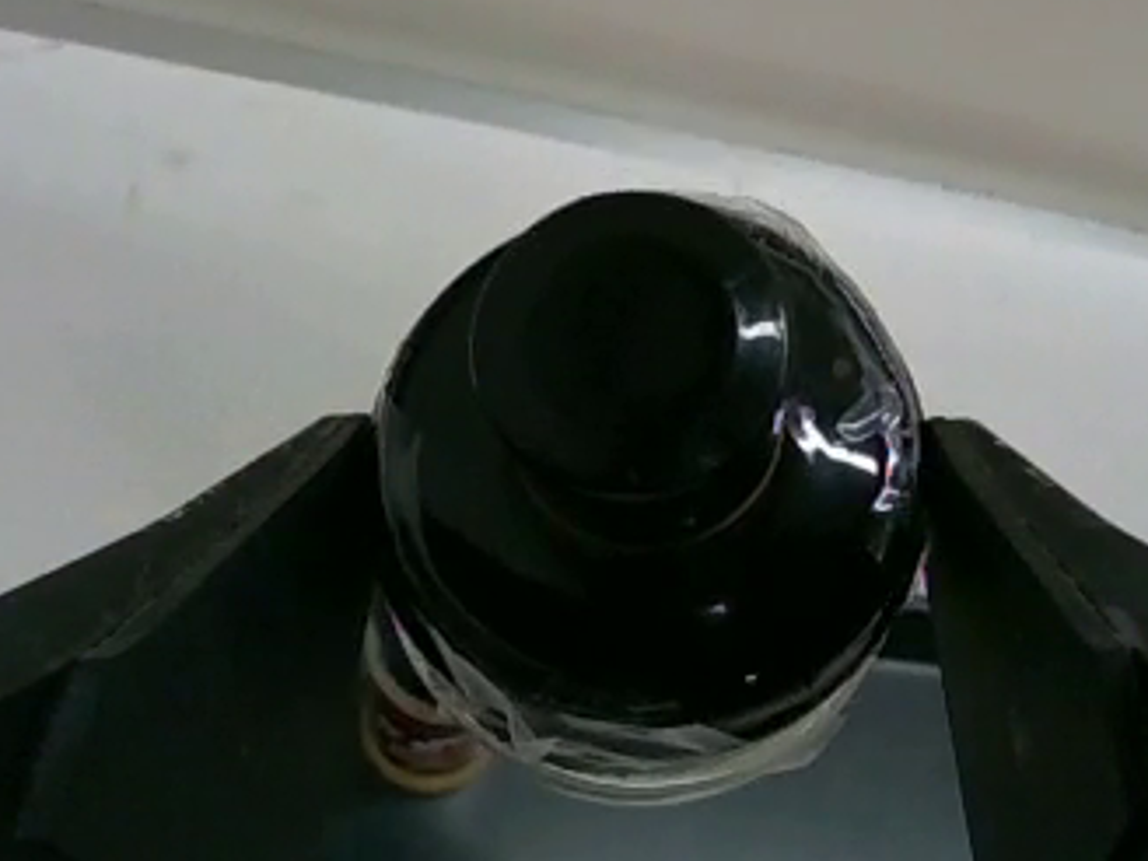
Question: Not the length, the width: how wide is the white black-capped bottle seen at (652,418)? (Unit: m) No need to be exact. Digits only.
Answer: 0.05

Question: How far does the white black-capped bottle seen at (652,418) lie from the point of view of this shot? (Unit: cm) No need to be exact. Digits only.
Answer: 11

